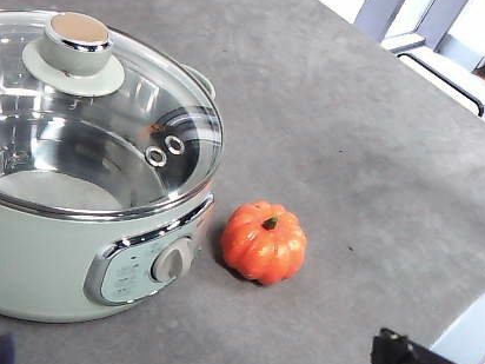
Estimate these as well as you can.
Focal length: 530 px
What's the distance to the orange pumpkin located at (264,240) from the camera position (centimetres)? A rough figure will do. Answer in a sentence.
In camera coordinates, the orange pumpkin located at (264,240) has a depth of 49cm.

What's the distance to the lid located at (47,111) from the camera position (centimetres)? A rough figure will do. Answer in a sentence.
In camera coordinates, the lid located at (47,111) has a depth of 45cm.

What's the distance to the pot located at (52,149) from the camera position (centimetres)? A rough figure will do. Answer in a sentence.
In camera coordinates, the pot located at (52,149) has a depth of 50cm.

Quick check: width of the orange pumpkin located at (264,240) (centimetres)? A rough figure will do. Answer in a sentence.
The orange pumpkin located at (264,240) is roughly 8cm across.

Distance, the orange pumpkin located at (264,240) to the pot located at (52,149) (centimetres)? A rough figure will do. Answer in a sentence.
distance from the orange pumpkin located at (264,240) to the pot located at (52,149) is roughly 21cm

